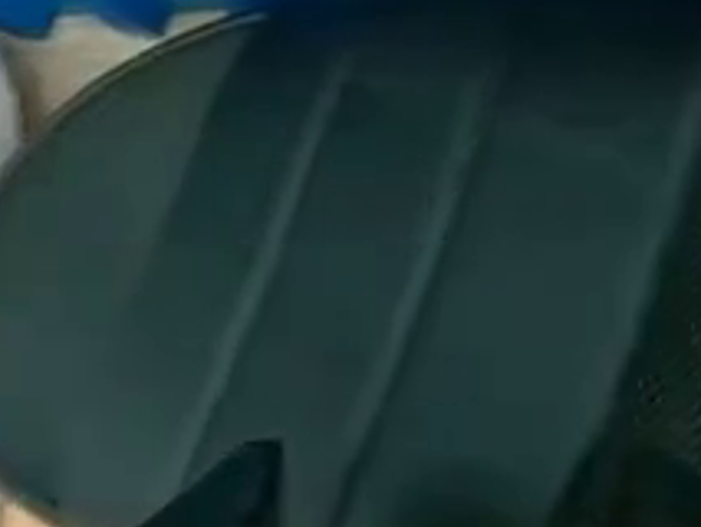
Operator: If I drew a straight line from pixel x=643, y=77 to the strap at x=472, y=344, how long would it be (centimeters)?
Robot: They're about 3.7 centimetres apart.
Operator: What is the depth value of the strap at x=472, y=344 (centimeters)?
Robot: I'd say 12.3 centimetres.
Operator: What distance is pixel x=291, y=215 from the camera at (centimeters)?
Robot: Its depth is about 14.7 centimetres.
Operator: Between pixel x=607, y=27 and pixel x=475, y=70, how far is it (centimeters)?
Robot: 1.7 centimetres or so.
